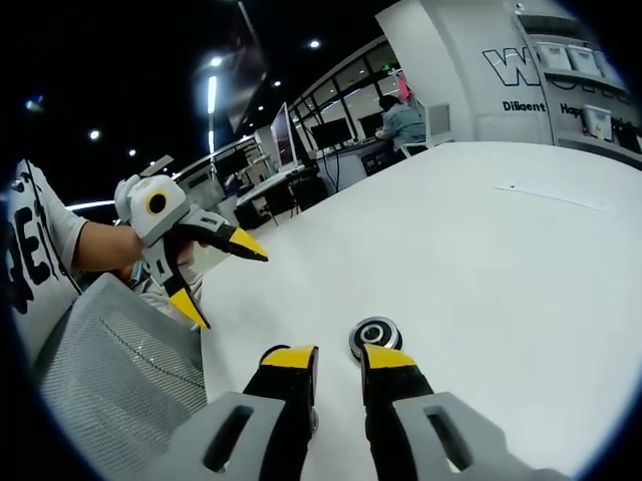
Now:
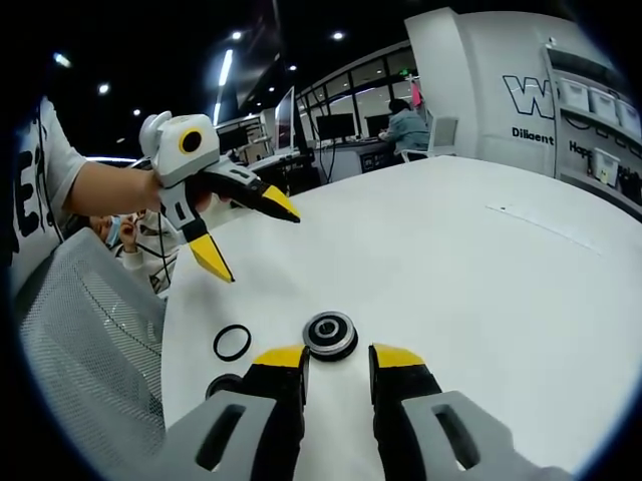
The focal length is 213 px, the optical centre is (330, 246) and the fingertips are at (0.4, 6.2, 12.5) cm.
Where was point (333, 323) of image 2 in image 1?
[377, 328]
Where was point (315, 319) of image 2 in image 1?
[359, 326]
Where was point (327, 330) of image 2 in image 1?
[372, 335]
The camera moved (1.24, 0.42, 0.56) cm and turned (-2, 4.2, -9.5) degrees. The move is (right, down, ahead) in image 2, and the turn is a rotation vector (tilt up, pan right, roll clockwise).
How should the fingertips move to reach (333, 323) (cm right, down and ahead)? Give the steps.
In image 1: (377, 328)
Lens distortion: too large to triangulate
Estimated depth ≈ 16.1 cm
Right of the camera ≈ 0.2 cm
Down from the camera ≈ 6.1 cm
From the fingertips = (right, down, depth) - fingertips = (0.2, 6.1, 16.1) - (0.4, 6.2, 12.5) = (-0.2, -0.1, 3.6) cm
If I closed now, would that point be between the fingertips? no
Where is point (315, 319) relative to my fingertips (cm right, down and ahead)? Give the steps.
In image 1: (359, 326)
Lens distortion: too large to triangulate
Estimated depth ≈ 17.1 cm
Right of the camera ≈ -1.3 cm
Down from the camera ≈ 6.1 cm
From the fingertips = (right, down, depth) - fingertips = (-1.3, 6.1, 17.1) - (0.4, 6.2, 12.5) = (-1.7, -0.1, 4.6) cm
If I closed now, would that point be between the fingertips? no
